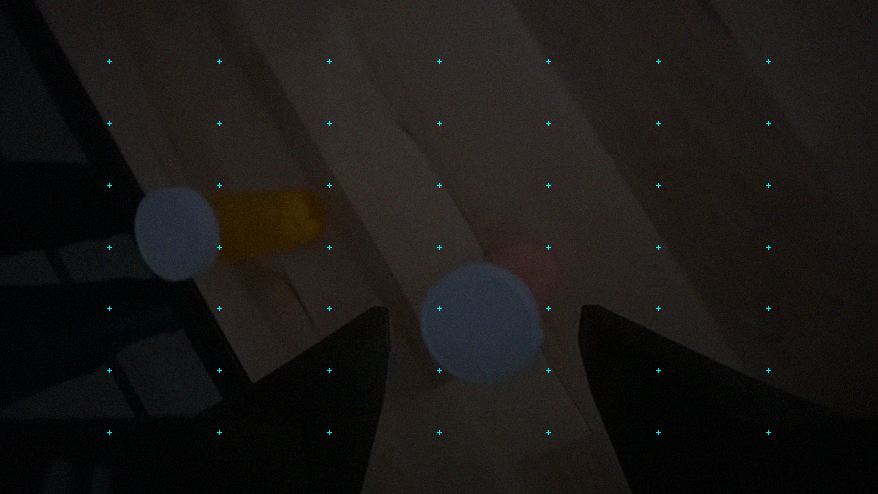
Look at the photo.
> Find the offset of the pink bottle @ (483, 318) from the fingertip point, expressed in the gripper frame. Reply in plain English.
Measured from the fingertips in the gripper frame, the pink bottle @ (483, 318) lies 0.3 centimeters left, 0.7 centimeters up and 1.1 centimeters back.
